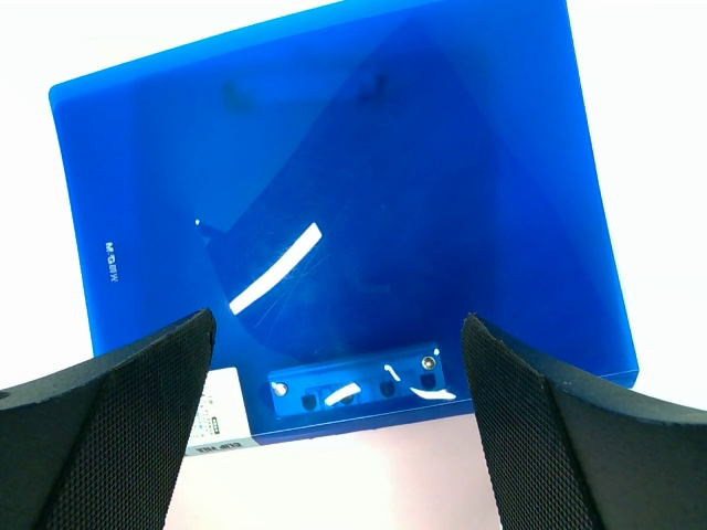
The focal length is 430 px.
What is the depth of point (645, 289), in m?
0.240
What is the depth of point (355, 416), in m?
0.249
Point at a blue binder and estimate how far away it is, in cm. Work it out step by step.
Position in the image: (351, 176)
Edge pixels: (81, 263), (596, 173)
Span in pixels = sqrt((596 - 81)^2 + (263 - 173)^2) = 523 px
Real span ≈ 31.1 cm
Depth = focal length * real span / span in pixels = 430 * 31.1 / 523 = 25.6 cm
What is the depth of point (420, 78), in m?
0.246
